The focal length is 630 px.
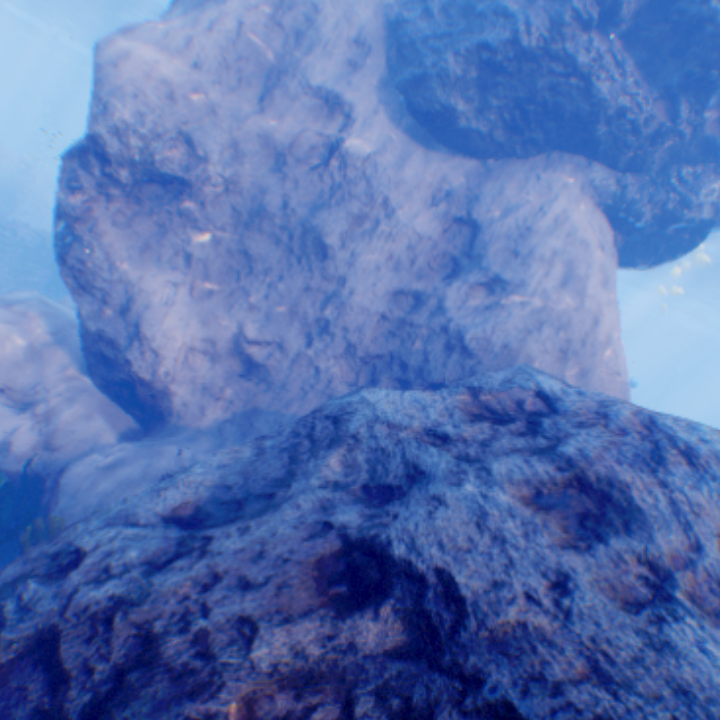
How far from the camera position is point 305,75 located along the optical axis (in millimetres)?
10613

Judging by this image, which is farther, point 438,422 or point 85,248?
point 85,248

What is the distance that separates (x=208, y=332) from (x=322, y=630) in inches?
245

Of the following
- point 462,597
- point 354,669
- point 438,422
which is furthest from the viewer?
point 438,422

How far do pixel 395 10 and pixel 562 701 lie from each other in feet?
36.2

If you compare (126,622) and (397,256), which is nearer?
(126,622)

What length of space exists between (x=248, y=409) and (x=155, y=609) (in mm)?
5165

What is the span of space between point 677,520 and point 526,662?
1869 mm

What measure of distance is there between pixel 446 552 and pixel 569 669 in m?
1.26

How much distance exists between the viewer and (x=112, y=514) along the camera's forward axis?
236 inches

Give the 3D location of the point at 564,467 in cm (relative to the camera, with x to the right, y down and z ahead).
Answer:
(173, 92, 511)

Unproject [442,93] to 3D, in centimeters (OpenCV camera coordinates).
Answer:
(133, -409, 1012)

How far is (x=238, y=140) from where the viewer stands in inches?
396

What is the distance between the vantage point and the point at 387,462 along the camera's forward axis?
577 centimetres

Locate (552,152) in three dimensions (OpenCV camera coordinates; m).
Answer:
(3.26, -3.43, 10.67)

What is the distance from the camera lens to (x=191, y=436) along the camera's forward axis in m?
9.02

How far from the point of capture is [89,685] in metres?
4.15

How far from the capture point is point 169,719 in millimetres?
3635

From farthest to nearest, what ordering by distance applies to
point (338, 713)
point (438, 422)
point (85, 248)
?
point (85, 248), point (438, 422), point (338, 713)

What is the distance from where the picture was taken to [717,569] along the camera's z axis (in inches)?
167

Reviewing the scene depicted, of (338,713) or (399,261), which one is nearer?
(338,713)

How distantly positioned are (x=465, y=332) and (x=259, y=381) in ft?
10.6

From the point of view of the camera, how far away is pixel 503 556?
4.33 metres
